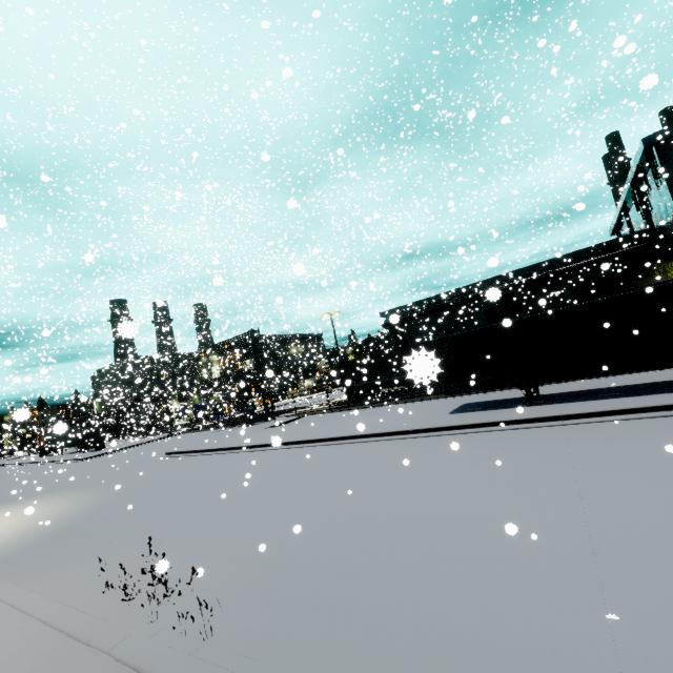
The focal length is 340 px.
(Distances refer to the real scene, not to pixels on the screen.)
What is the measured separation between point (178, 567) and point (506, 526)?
7.21 metres

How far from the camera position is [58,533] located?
11.0 metres

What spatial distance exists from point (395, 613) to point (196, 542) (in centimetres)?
561

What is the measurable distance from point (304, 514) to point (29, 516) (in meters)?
14.0

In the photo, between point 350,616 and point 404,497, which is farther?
point 404,497

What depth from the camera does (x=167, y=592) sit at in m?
5.64

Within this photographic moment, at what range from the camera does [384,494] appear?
842cm

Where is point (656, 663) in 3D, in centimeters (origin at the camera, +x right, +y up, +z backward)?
(292, -298, -307)

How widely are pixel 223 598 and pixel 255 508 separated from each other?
401 centimetres

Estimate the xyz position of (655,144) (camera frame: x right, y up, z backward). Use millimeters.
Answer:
(24170, 14534, -25484)

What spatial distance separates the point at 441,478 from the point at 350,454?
5135mm

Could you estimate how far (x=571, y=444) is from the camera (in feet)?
30.3

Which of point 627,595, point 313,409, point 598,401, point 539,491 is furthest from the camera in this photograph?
point 313,409

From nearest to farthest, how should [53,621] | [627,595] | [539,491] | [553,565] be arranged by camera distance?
[627,595], [553,565], [53,621], [539,491]

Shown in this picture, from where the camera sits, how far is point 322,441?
16625 mm

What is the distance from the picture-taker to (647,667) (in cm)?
304

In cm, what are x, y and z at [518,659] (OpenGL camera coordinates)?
(183, -324, -337)

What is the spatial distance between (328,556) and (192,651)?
95.9 inches

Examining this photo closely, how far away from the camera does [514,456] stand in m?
9.16

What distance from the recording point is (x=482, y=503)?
688 centimetres

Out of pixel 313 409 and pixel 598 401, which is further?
pixel 313 409

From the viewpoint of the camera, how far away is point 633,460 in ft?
24.3

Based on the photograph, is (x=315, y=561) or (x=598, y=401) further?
(x=598, y=401)
